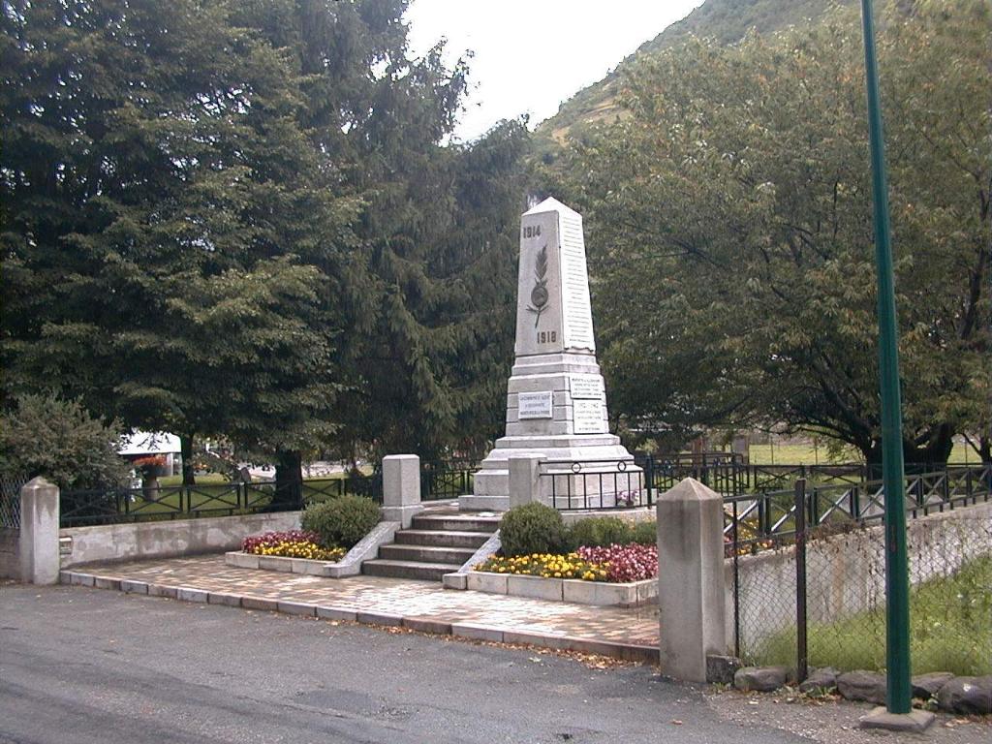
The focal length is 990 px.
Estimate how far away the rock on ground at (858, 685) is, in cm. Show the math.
Endpoints: (836, 682), (886, 689)
Physical size ≈ 39.7 cm
Size in the image = sqrt((886 - 836)^2 + (689 - 682)^2) = 50 px
Depth = focal length * physical size / size in the image = 990 * 39.7 / 50 = 786.1 cm
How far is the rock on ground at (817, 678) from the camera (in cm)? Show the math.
Endpoints: (799, 684), (836, 679)
Physical size ≈ 30.7 cm
Size in the image = sqrt((836 - 799)^2 + (684 - 679)^2) = 37 px
Depth = focal length * physical size / size in the image = 990 * 30.7 / 37 = 821.4 cm
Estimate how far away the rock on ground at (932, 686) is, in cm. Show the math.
Endpoints: (911, 682), (954, 675)
Physical size ≈ 33.5 cm
Size in the image = sqrt((954 - 911)^2 + (682 - 675)^2) = 44 px
Depth = focal length * physical size / size in the image = 990 * 33.5 / 44 = 753.8 cm
